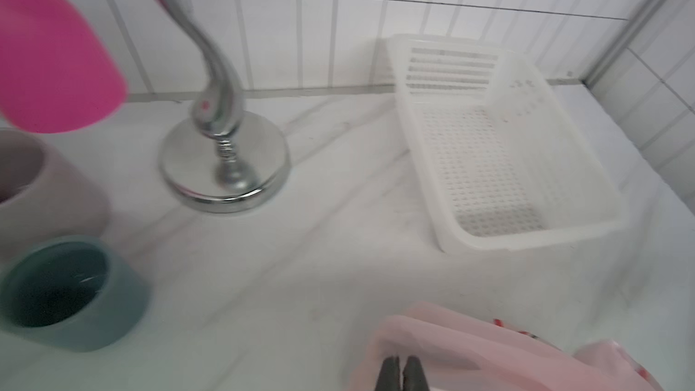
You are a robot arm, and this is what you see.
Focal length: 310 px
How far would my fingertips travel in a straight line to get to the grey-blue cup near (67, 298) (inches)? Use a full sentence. From the fingertips, the distance to the grey-blue cup near (67, 298) comes to 13.2 in.
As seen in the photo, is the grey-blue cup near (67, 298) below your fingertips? No.
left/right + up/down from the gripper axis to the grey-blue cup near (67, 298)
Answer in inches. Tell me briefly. It's 11.2 in left and 4.3 in down.
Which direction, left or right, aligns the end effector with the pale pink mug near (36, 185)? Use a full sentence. To bring the tool in line with the pale pink mug near (36, 185), nudge it left.
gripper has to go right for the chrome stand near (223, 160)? no
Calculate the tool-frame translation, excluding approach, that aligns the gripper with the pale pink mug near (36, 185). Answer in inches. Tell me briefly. The gripper should go 11.9 in left and 0.9 in down.
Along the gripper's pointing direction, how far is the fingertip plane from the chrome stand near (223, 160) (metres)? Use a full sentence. The remaining forward travel before the fingers are even with the chrome stand near (223, 160) is 0.290 m.
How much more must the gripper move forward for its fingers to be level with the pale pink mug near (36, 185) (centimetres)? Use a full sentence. In the pointing direction, the distance still to close between the jaws and the pale pink mug near (36, 185) is 17.6 cm.
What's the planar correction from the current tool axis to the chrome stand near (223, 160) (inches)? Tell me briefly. Move 8.1 in left and 1.8 in down.
